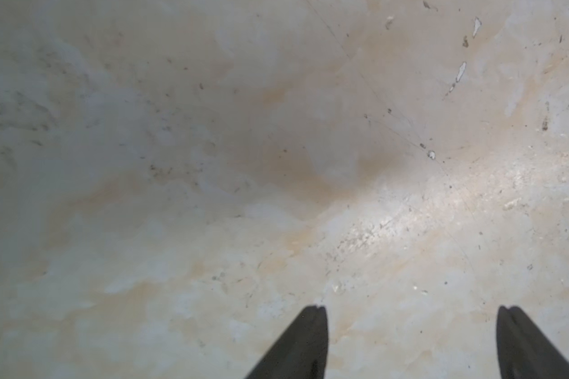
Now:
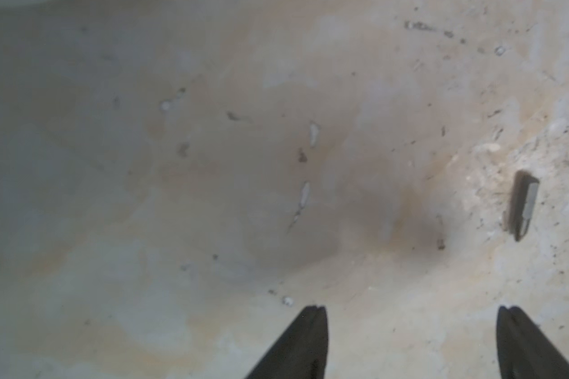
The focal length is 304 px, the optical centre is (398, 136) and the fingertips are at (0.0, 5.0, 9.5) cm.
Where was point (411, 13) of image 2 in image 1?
out of view
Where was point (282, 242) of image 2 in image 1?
[438, 107]
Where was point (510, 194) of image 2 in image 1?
out of view
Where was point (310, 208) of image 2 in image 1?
[462, 83]
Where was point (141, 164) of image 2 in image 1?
[357, 30]
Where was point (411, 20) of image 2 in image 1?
out of view
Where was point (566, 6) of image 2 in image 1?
out of view
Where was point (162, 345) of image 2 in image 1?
[334, 178]
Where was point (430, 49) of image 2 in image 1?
out of view
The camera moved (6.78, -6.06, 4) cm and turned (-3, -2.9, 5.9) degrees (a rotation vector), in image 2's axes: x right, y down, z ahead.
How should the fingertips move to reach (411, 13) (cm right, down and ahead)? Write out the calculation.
Same point in image 1: out of view, so can't triangulate
Depth by eye ≈ 9.5 cm
Right of the camera ≈ 0.4 cm
Down from the camera ≈ -3.6 cm
Offset = (right, down, depth) - fingertips = (0.4, -3.6, 9.5) - (0.0, 5.0, 9.5) = (0.4, -8.6, 0.0) cm
If I closed now, would that point be between the fingertips? no
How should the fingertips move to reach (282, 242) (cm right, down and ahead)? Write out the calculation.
Same point in image 1: (438, 107)
Lens distortion: small
Corrected for the turn = (438, 107) rotated by (3, 2.9, -5.9) degrees = (450, 86)
Shift in x = 450 - 282 = 168 px
Pixels from centre = 450 - 398 = 52 px
Depth = (focal length × move right - pixels from centre × move ahead) / shift = (304 × 6.78 - 52 × 4) / 168 = (2061.12 - 208) / 168 = 1853.12 / 168 = 11.0 cm
Right of the camera ≈ -4.2 cm
Down from the camera ≈ 3.6 cm
Offset = (right, down, depth) - fingertips = (-4.2, 3.6, 11.0) - (0.0, 5.0, 9.5) = (-4.2, -1.4, 1.5) cm
If I closed now, would that point be between the fingertips? no
